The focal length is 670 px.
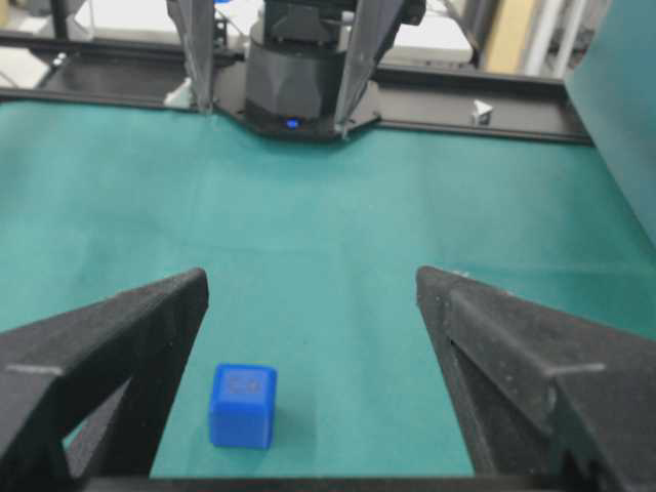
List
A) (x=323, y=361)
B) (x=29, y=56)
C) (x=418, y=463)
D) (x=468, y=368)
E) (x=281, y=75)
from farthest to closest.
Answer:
(x=29, y=56) > (x=281, y=75) > (x=323, y=361) > (x=418, y=463) > (x=468, y=368)

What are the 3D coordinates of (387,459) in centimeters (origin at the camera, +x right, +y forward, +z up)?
(4.1, 42.6, -13.0)

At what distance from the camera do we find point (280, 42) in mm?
699

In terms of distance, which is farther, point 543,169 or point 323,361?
point 543,169

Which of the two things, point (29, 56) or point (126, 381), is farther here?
point (29, 56)

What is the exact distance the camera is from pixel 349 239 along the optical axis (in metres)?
0.595

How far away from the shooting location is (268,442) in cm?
41.7

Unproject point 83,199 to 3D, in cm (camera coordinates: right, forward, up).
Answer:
(-21.5, 60.0, 5.1)

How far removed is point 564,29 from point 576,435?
1868mm

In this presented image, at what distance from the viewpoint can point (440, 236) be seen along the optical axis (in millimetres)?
610

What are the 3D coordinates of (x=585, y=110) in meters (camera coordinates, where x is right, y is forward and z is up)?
(0.304, 0.773, 0.169)

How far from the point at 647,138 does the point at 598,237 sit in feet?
0.367

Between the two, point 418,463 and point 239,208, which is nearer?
point 418,463

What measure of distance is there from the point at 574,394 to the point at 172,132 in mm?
666

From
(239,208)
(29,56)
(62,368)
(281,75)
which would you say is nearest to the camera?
(62,368)

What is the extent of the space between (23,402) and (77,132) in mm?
658

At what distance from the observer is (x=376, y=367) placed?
0.484 metres

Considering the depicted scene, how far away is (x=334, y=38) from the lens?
27.46 inches

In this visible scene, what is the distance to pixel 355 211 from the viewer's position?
0.627 metres

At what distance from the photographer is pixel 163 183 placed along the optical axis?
0.632 metres

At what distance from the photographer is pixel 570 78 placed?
822 mm

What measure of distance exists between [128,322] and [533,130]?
28.48 inches

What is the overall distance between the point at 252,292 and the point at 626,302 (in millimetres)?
315
